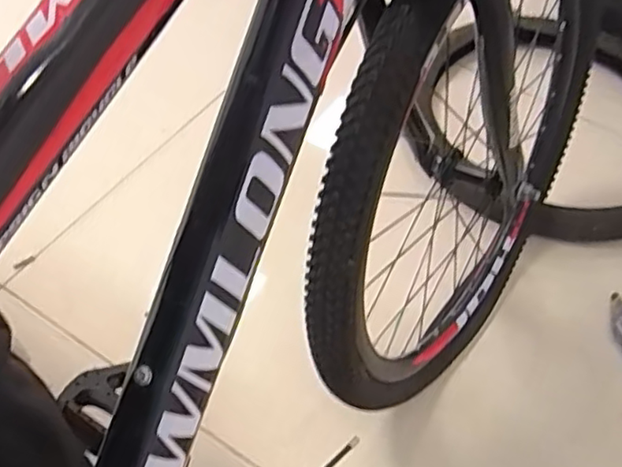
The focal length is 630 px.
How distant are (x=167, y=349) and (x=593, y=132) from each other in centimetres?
93.0

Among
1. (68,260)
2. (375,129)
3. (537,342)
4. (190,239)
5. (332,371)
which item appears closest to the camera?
(190,239)

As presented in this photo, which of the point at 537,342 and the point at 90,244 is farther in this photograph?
the point at 90,244

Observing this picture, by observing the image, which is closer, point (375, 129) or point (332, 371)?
point (375, 129)

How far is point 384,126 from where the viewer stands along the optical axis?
446 millimetres

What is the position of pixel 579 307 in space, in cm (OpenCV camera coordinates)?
(35.7, 10.1, 84.9)

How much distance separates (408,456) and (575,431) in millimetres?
202

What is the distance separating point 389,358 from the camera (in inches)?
25.95

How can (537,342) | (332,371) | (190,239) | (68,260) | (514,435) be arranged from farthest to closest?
(68,260)
(537,342)
(514,435)
(332,371)
(190,239)

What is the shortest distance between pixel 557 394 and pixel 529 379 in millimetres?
36

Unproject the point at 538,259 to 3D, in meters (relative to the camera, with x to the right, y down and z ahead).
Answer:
(0.318, 0.038, 0.895)

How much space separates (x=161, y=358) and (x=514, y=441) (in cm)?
54.3

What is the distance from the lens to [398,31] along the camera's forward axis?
445 millimetres

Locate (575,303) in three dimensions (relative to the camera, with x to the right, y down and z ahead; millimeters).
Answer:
(353, 96, 853)

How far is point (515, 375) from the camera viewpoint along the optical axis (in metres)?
0.78

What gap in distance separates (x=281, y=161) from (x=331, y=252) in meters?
0.14

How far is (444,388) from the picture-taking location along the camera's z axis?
0.76 metres

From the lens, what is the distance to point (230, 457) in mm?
714

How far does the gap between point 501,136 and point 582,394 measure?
40.9 centimetres

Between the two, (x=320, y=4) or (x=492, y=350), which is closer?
(x=320, y=4)

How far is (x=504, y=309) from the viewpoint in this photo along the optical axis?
2.768ft

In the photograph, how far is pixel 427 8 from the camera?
452 mm

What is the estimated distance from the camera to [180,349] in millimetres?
326
